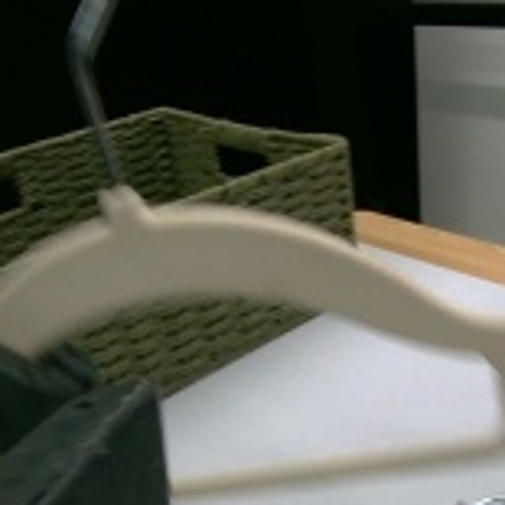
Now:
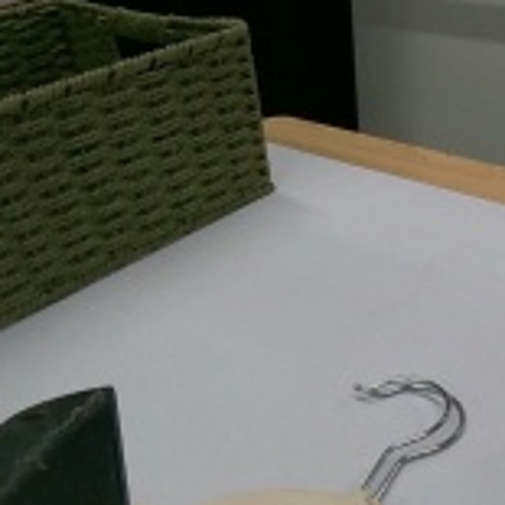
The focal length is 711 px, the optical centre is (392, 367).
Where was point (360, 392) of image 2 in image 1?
out of view
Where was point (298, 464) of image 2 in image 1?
out of view
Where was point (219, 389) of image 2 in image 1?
[324, 499]
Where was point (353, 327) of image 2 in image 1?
[450, 437]
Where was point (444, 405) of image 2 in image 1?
out of view
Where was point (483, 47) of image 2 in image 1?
out of view
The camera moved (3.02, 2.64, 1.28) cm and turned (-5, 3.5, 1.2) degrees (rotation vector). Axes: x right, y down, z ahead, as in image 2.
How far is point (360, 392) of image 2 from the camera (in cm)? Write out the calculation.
Same point in image 1: out of view, so can't triangulate
Depth by eye ≈ 35.1 cm
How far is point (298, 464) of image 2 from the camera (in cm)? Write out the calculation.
Same point in image 1: out of view, so can't triangulate
Depth by eye ≈ 31.6 cm
